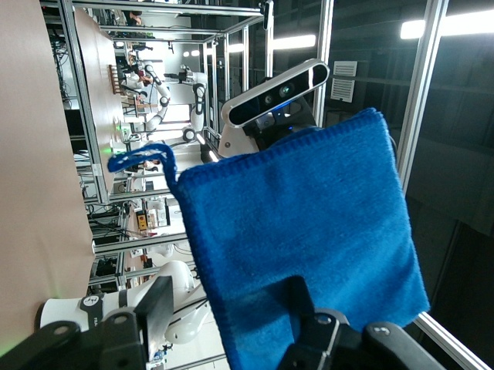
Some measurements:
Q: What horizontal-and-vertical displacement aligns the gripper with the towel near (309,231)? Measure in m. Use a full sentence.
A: The end effector points straight at the towel near (309,231) after shifting 0.04 meters right and 0.04 meters up.
